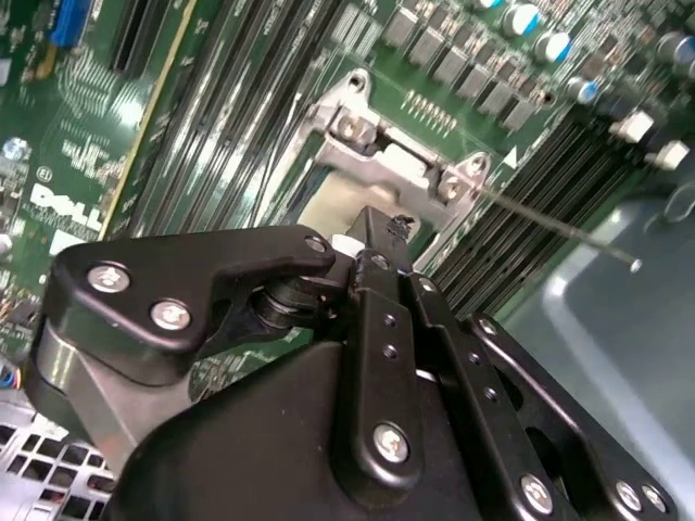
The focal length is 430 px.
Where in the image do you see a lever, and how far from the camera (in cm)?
[559, 227], 17.9 cm

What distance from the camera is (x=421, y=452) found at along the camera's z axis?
0.064 m

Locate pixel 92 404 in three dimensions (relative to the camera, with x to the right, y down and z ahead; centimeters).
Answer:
(-3.9, 2.2, 6.5)

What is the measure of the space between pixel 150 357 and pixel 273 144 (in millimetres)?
108

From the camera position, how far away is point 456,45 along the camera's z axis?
0.141m

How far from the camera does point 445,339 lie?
98 millimetres

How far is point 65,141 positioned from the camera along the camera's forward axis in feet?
0.502

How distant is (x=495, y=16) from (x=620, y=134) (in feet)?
0.192

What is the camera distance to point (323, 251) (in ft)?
0.373

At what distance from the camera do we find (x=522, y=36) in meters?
0.143

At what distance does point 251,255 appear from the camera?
95 mm

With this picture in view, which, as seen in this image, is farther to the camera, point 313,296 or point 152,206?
point 152,206

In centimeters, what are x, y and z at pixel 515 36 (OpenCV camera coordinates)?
(5.7, -7.4, 14.3)

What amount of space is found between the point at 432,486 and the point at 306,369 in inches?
1.11

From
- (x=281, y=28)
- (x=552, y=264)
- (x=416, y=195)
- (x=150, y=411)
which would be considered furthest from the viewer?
(x=552, y=264)

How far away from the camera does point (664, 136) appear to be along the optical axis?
14.6cm

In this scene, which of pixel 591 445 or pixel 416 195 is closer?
pixel 591 445

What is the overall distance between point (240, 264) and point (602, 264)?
159 mm
